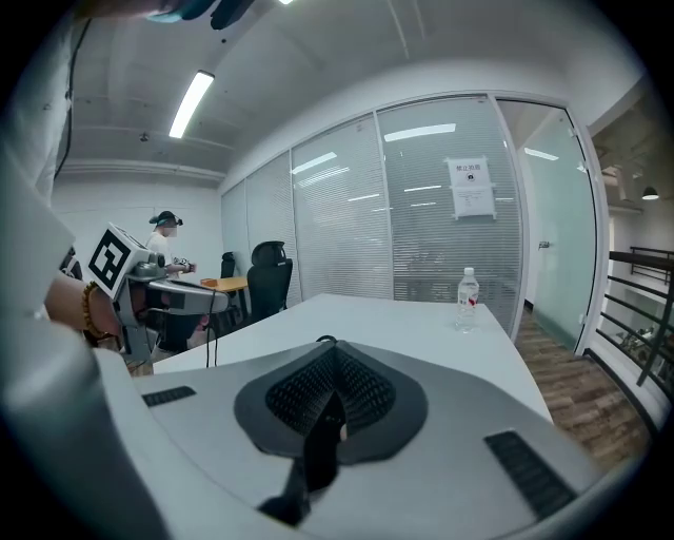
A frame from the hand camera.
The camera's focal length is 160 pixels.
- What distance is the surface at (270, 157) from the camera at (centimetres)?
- Estimated at 184.9 centimetres.
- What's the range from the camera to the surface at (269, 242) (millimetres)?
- Approximately 1019 millimetres.
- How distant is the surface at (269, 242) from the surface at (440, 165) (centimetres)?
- Roughly 141.7 centimetres in a straight line.
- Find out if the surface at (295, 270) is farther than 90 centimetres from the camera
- Yes
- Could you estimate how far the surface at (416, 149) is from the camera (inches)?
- 41.6 inches or so.
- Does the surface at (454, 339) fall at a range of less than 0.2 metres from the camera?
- No
